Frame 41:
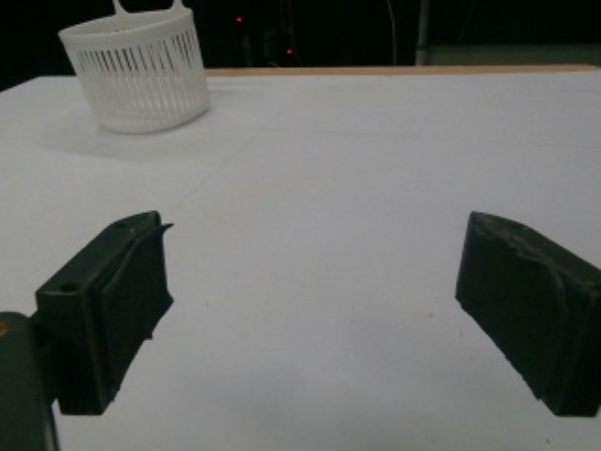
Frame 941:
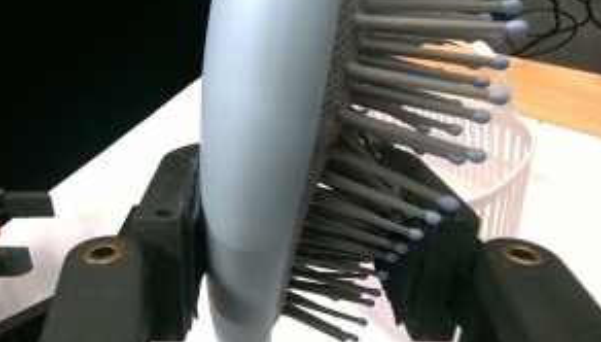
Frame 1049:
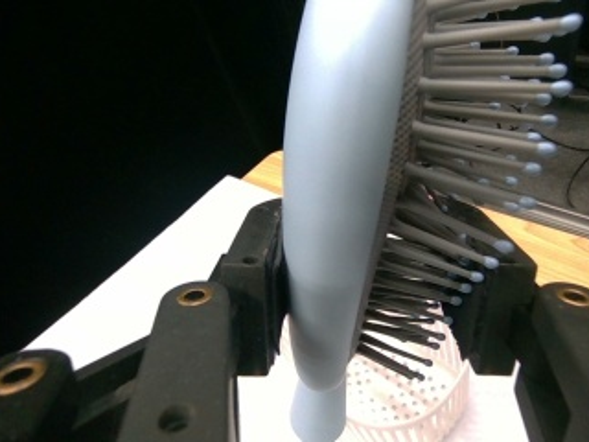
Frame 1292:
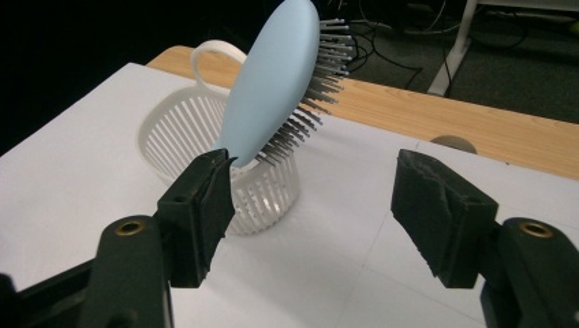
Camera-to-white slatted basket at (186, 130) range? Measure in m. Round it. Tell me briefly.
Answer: About 0.30 metres.
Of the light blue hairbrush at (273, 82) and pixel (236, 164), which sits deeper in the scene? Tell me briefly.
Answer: Pixel (236, 164), I'd say.
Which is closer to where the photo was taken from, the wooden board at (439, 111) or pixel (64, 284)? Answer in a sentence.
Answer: It looks like pixel (64, 284) is nearer.
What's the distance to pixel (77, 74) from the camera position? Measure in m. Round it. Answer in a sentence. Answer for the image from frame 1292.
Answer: It's about 1.02 metres away.
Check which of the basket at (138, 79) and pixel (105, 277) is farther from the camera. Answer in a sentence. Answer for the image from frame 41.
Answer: The more distant is the basket at (138, 79).
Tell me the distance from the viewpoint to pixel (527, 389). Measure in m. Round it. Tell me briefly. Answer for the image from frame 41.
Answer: Estimated at 0.15 metres.
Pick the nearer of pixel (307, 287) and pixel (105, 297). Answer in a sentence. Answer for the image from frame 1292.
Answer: The nearer one is pixel (105, 297).
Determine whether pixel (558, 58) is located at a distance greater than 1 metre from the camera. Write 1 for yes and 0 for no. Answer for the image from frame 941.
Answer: 1
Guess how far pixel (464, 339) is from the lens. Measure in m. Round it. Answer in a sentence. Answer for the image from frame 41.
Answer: The depth is 0.17 metres.
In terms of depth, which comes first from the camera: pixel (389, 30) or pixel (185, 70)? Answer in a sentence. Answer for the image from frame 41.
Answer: Pixel (185, 70) is closer.
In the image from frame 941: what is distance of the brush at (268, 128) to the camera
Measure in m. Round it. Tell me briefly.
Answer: Looks like 0.06 metres.
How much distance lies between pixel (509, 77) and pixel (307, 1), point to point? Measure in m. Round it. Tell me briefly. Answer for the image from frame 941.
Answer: 0.47 metres or so.
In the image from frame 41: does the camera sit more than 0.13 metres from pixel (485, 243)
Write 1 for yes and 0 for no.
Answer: 0
